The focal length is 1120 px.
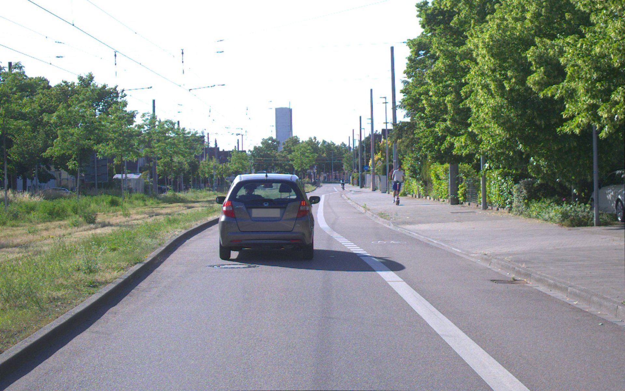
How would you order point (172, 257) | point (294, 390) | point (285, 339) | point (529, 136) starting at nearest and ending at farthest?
1. point (294, 390)
2. point (285, 339)
3. point (172, 257)
4. point (529, 136)

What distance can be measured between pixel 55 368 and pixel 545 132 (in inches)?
879

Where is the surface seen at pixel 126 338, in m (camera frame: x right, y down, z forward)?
(-1.70, 1.35, 10.29)

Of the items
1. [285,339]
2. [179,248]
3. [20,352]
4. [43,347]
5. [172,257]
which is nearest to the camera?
[20,352]

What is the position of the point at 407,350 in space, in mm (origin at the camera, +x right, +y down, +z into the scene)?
(846, 1368, 9691)

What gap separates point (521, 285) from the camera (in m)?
15.6

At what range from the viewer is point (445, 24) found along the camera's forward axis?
4386cm

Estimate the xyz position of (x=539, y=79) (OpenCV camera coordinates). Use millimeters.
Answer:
(5641, -2729, 27515)

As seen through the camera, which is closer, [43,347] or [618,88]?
[43,347]

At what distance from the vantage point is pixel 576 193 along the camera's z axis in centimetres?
3434

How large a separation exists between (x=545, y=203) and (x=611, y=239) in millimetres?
9986

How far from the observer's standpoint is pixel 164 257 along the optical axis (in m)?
18.6

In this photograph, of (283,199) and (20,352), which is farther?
(283,199)

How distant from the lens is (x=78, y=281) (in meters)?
13.9

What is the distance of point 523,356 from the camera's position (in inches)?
368

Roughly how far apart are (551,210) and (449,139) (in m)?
13.5

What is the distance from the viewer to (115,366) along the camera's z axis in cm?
875

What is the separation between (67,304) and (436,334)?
12.9ft

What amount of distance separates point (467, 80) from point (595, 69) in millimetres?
16967

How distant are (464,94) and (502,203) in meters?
5.51

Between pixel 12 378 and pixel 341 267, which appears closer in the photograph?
pixel 12 378

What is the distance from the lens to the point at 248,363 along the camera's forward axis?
891 cm

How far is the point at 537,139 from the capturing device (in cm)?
2970
